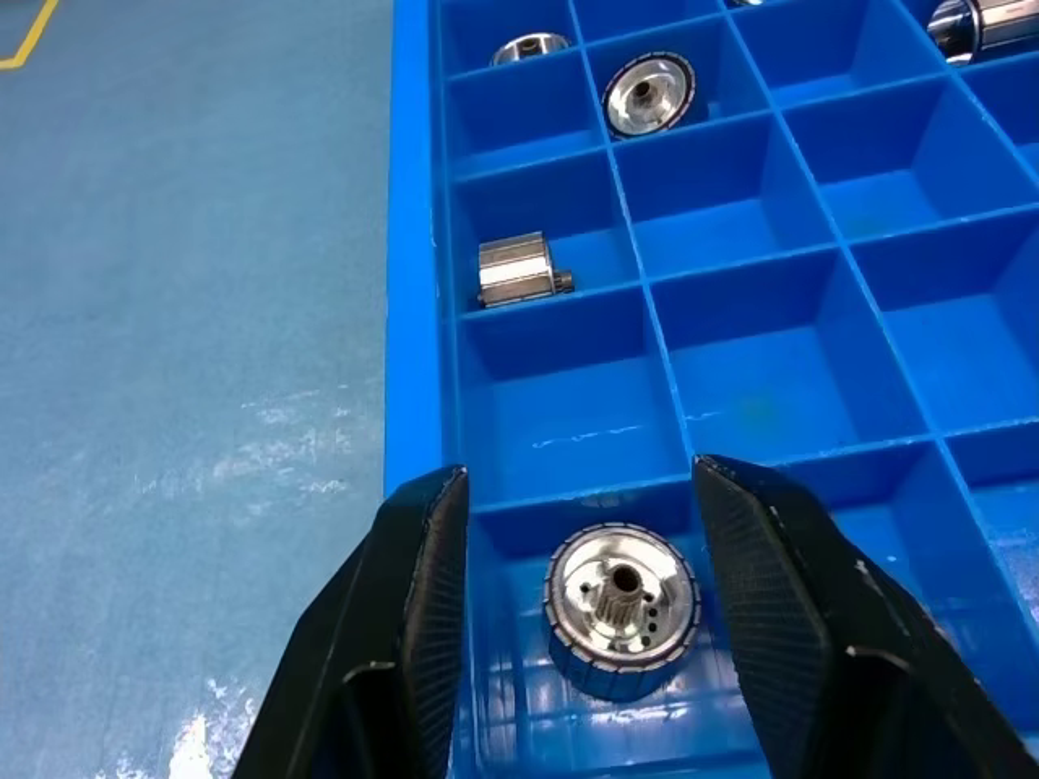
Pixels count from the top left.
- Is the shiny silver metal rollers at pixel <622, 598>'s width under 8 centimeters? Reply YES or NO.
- YES
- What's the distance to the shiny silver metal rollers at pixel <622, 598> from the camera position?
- The camera is 13.7 centimeters from the shiny silver metal rollers at pixel <622, 598>.
